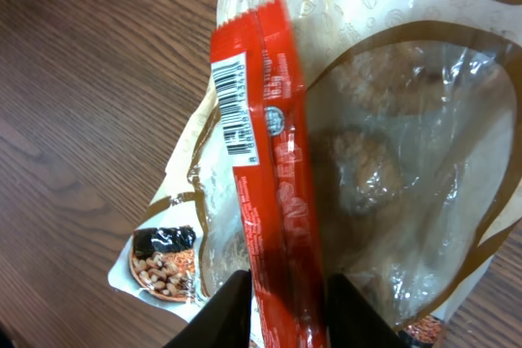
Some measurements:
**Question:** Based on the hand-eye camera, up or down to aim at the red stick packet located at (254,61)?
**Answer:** Up.

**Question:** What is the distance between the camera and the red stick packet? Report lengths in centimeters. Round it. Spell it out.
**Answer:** Seven centimetres.

